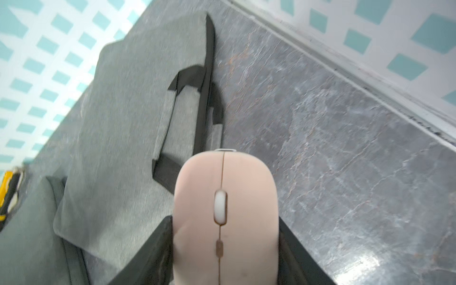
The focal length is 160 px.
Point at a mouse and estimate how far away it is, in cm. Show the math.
Position in the image: (225, 211)
Edges: (172, 217), (278, 217)
Size in the image = 278 - 172 = 106 px
Actual size ≈ 5.2 cm
Distance from the camera = focal length × actual size / size in the image = 160 × 5.2 / 106 = 7.8 cm
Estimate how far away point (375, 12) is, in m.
0.152
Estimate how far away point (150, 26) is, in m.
0.392
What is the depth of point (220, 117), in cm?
25.2
